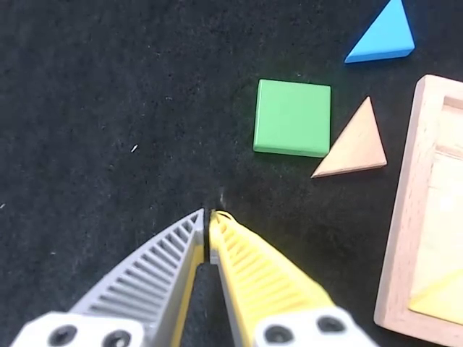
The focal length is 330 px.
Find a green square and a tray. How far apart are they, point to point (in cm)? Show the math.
Green square: at (293, 118), depth ≈ 15.4 cm
Tray: at (416, 217), depth ≈ 14.4 cm
Difference across the image ≈ 6.9 cm
Depth difference = 15.4 − 14.4 = 1.0 cm
Distance = √(difference across the image² + depth difference²) = √(6.9² + 1.0²) = 7.0 cm
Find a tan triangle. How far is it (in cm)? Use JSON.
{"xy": [354, 147], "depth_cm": 15.3}
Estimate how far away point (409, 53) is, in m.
0.170
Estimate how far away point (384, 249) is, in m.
0.149
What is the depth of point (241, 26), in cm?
17.6
